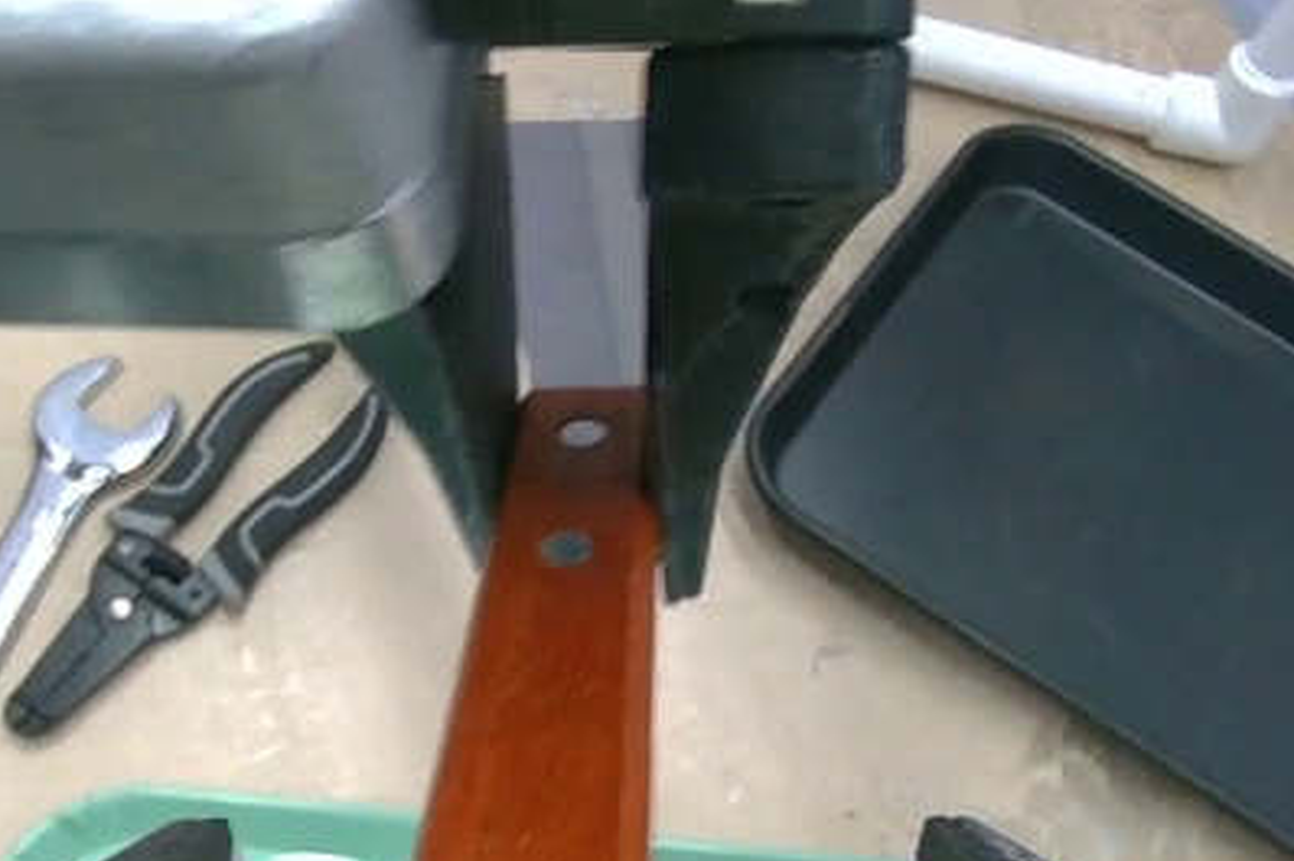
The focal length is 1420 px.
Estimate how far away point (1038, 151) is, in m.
0.599
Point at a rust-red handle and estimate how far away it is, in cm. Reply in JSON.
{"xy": [532, 852], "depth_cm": 15.0}
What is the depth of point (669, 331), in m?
0.165
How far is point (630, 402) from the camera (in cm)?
22.3
